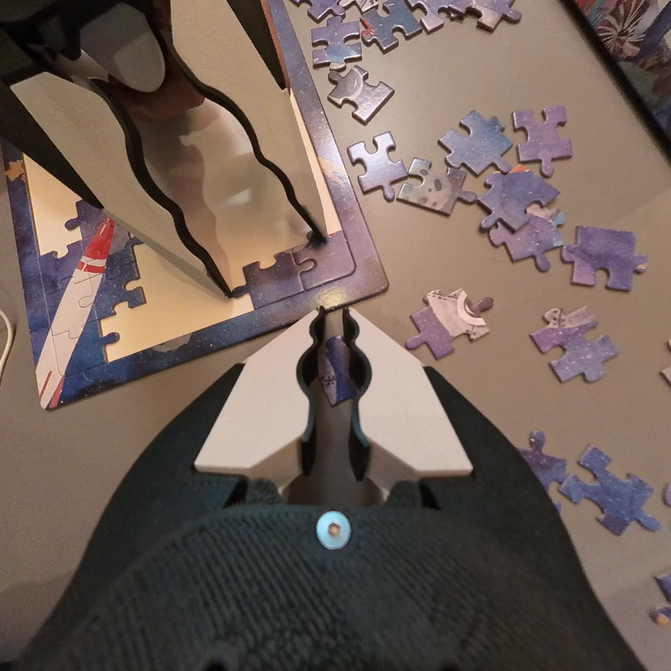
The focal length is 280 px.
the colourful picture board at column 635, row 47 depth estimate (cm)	15
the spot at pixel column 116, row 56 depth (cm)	12
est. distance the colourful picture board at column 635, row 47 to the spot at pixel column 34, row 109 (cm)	28
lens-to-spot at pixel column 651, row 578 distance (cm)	13
